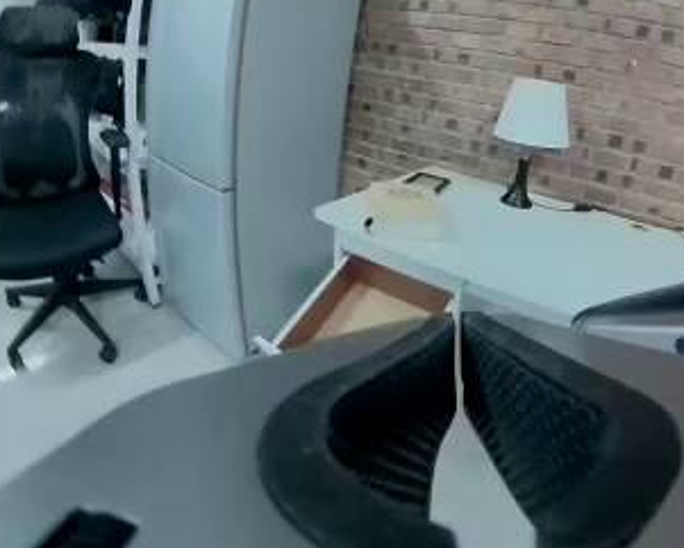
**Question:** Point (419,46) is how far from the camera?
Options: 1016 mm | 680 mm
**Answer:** 1016 mm

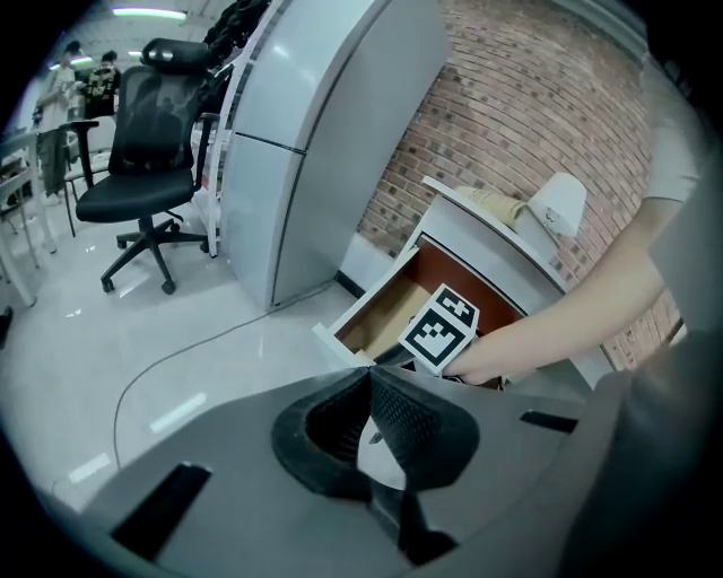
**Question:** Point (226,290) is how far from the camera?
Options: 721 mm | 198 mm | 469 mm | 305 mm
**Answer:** 721 mm

